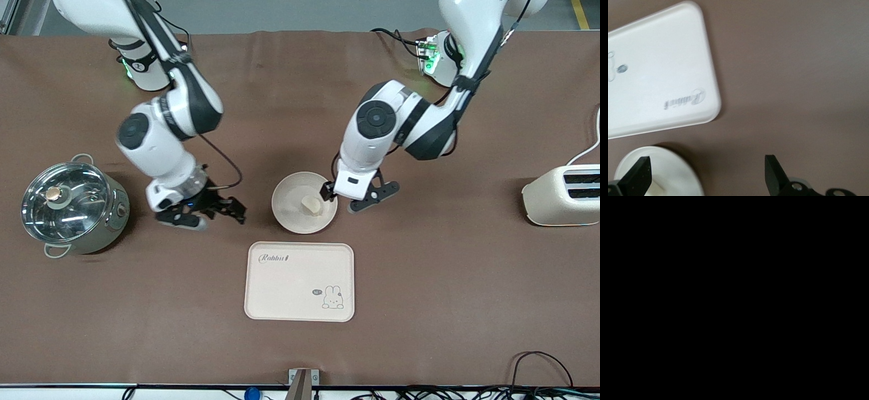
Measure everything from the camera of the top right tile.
<question>Sideways and up-down adjustment to point the claw at the tray at <649, 70> (inches)? Answer in a sentence.</question>
<answer>The in-plane displacement between the gripper axis and the tray at <649, 70> amounts to 4.9 inches left and 2.8 inches up.</answer>
<question>What two moves in the plane perpendicular to the gripper's axis would put the TCP in line with the plate at <677, 177> (inches)? Answer in a sentence.</question>
<answer>To aim the arm at the plate at <677, 177>, jog it 2.7 inches left and 5.0 inches down.</answer>
<question>how much further forward from fingertips to the plate at <677, 177>
Give it in inches. Answer in a sentence.</question>
<answer>The forward offset of the plate at <677, 177> from the gripper's fingertips along the gripper's pointing direction is 7.0 inches.</answer>
